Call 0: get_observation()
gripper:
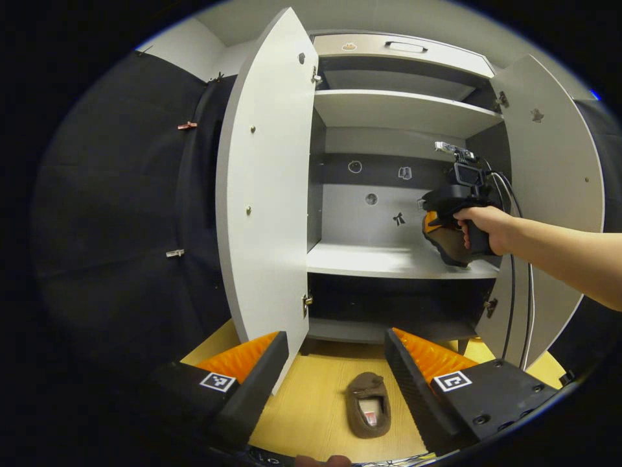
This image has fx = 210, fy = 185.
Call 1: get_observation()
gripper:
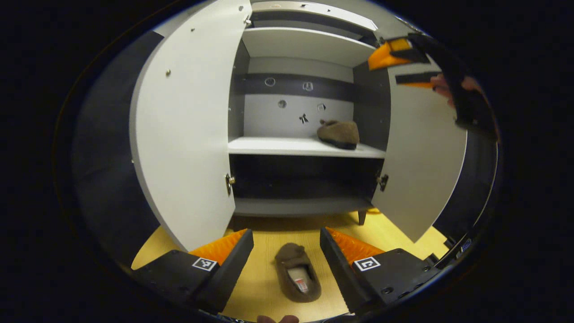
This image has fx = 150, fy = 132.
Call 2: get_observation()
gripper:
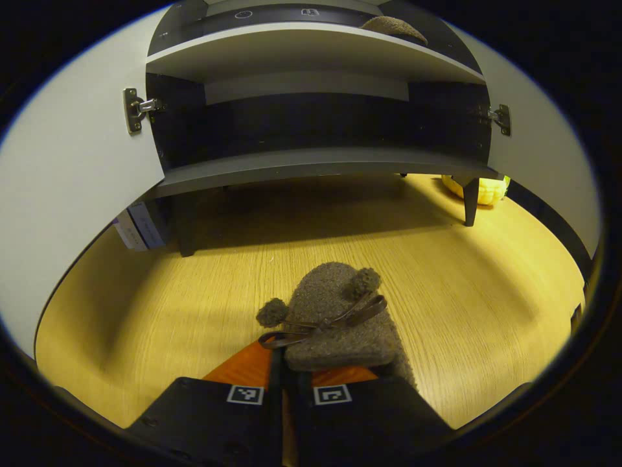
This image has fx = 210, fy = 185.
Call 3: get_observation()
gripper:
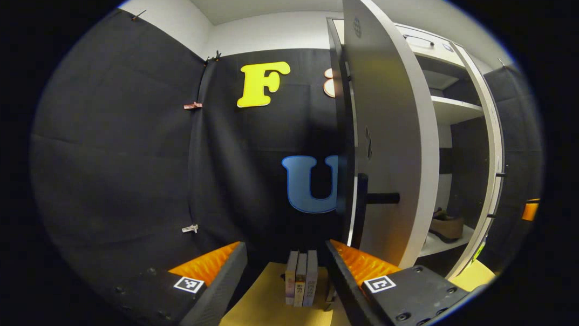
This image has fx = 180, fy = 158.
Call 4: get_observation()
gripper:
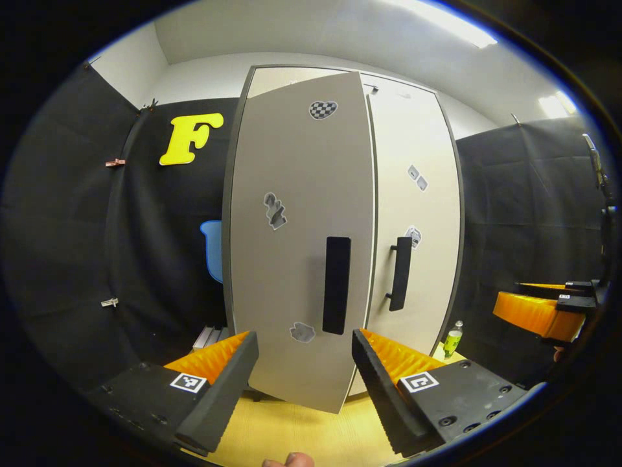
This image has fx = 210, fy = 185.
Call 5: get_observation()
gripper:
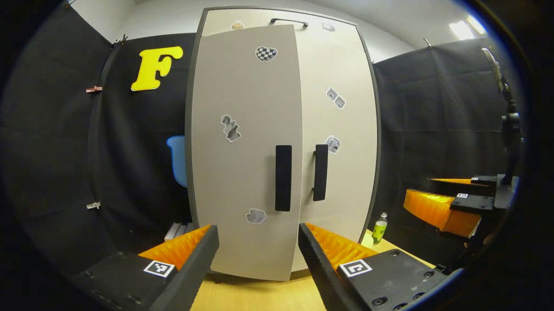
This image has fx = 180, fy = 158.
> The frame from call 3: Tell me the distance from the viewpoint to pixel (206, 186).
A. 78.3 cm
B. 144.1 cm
A. 78.3 cm
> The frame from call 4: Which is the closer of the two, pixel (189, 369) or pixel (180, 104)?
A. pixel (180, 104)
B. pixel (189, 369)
B. pixel (189, 369)
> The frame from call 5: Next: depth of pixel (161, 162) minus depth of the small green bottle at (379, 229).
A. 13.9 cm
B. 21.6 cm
A. 13.9 cm
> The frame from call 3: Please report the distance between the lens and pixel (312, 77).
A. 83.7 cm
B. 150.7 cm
A. 83.7 cm
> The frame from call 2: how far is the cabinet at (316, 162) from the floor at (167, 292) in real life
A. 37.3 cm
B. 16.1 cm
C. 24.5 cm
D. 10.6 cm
C. 24.5 cm
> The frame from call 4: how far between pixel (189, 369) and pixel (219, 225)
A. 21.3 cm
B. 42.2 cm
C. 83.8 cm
C. 83.8 cm
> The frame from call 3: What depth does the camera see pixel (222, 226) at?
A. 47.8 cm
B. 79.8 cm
B. 79.8 cm
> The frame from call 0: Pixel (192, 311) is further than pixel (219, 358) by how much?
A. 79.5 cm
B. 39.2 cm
A. 79.5 cm
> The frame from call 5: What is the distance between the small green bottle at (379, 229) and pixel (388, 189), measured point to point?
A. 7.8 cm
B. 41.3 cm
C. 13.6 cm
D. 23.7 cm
B. 41.3 cm
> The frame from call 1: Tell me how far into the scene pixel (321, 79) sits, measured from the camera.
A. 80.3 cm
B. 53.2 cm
B. 53.2 cm
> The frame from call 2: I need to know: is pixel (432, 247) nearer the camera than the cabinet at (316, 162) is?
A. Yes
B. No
B. No
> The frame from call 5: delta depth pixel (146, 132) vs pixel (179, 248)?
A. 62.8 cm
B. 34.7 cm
A. 62.8 cm
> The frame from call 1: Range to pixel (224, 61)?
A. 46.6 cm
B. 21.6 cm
B. 21.6 cm
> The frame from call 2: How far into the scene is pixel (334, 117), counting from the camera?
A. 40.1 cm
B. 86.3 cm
A. 40.1 cm
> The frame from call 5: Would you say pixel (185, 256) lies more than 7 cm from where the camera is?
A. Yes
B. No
A. Yes
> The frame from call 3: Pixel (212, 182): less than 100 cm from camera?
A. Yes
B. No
A. Yes
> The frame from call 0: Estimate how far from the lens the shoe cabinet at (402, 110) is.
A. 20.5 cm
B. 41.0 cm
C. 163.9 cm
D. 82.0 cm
B. 41.0 cm
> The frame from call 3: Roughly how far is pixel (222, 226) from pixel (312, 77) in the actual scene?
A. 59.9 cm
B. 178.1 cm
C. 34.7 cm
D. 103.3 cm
D. 103.3 cm
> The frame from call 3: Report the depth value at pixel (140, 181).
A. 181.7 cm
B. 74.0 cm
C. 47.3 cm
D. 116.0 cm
C. 47.3 cm
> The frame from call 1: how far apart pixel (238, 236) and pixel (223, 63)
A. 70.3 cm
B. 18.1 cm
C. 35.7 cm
C. 35.7 cm
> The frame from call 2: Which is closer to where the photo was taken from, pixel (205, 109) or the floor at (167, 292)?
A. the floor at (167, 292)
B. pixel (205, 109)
A. the floor at (167, 292)
